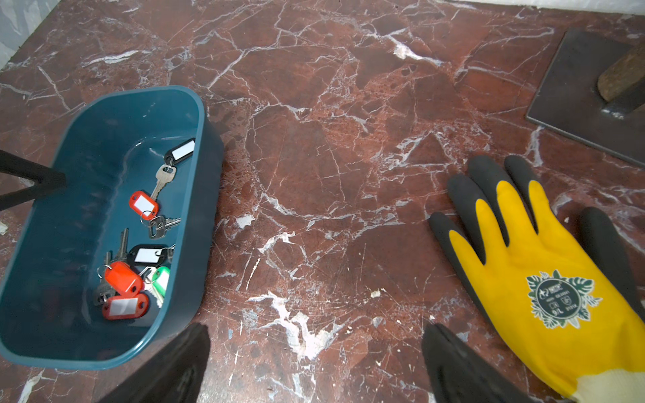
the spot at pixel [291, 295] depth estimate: 22.8 cm.
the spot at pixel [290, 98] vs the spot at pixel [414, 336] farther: The spot at pixel [290, 98].
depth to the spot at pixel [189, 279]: 20.3 cm.
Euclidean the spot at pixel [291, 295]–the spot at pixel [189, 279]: 9.5 cm.
